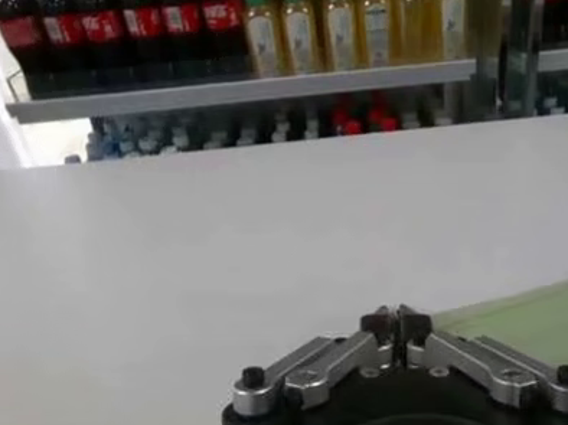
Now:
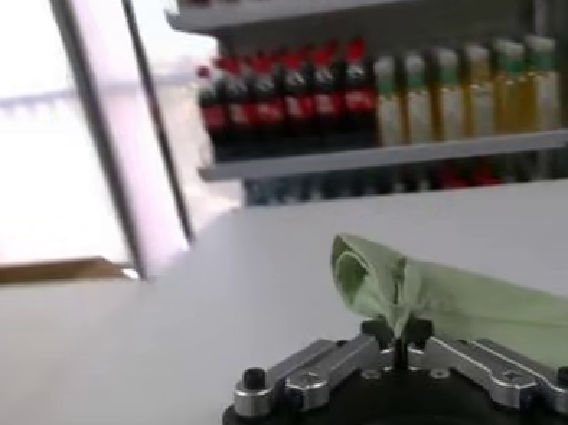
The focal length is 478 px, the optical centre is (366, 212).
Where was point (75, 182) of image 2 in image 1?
out of view
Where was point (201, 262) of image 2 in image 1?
out of view
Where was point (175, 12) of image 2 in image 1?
out of view
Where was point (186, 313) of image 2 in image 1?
out of view
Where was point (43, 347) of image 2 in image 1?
out of view
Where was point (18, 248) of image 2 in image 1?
out of view
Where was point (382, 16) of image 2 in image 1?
out of view
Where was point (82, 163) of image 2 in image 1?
out of view
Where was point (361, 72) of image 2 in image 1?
out of view
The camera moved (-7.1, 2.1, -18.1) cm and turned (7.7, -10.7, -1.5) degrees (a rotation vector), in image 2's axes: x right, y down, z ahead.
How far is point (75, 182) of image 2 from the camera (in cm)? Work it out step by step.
Same point in image 1: out of view, so can't triangulate
Depth by eye ≈ 200.5 cm
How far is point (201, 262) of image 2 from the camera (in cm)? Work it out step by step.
Same point in image 1: out of view, so can't triangulate
Depth by eye ≈ 50.3 cm
